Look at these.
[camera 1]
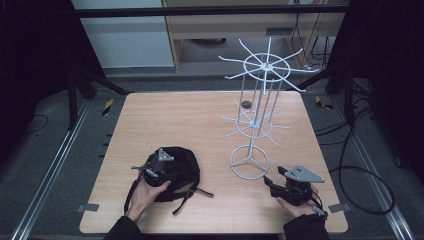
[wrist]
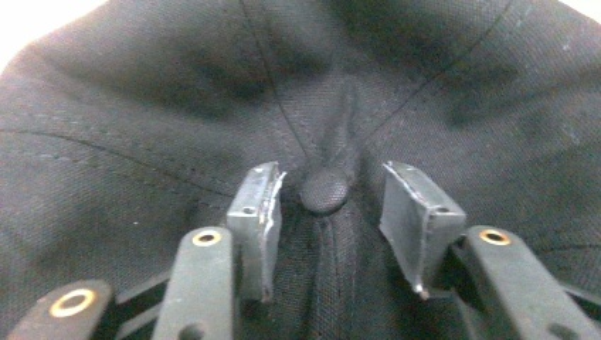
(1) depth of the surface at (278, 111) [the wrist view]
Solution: It's roughly 17 cm from the lens.
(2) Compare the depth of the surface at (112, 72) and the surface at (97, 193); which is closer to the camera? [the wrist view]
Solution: The surface at (97, 193) is closest.
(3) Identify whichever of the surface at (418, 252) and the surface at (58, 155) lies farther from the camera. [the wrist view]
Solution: The surface at (58, 155) is deeper.
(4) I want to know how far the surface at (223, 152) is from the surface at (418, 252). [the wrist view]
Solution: The distance is about 10 cm.
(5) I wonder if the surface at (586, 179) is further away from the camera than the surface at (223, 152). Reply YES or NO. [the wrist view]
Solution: NO
